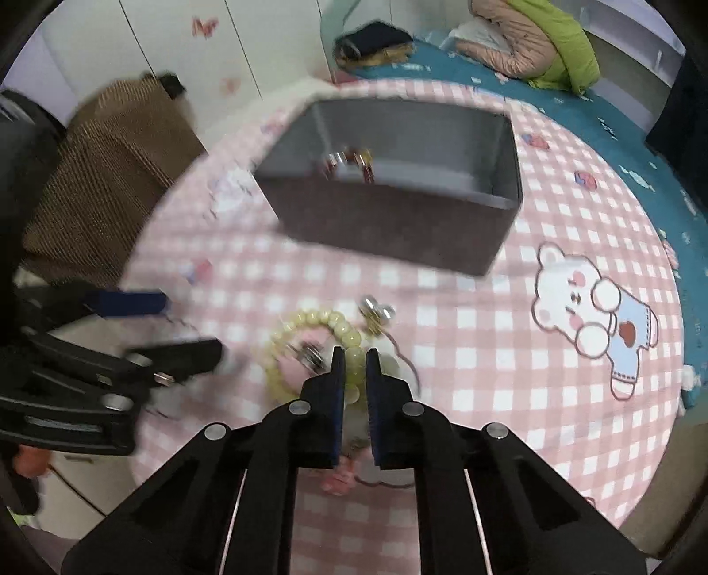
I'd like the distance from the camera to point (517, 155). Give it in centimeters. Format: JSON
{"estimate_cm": 11.2}
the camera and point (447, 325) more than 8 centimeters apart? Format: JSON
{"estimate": true}
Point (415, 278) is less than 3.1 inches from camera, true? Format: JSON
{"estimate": false}
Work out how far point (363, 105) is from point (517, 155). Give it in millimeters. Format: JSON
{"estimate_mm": 117}
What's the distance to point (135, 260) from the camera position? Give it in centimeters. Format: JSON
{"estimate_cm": 22.6}
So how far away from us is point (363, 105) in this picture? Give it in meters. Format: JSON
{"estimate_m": 0.169}
